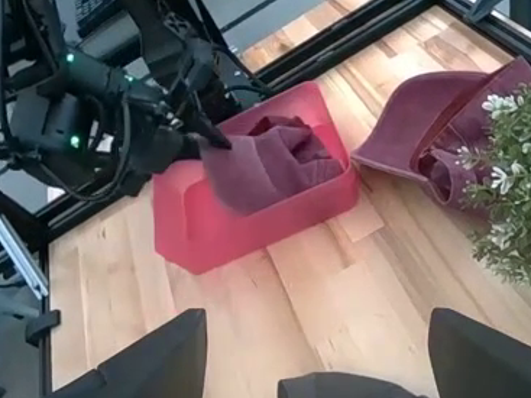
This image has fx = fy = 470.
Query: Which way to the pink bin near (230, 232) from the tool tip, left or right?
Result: left
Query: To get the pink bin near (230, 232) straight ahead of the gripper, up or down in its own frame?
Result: down
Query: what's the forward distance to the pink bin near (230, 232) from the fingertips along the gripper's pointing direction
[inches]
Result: roughly 16.3 in
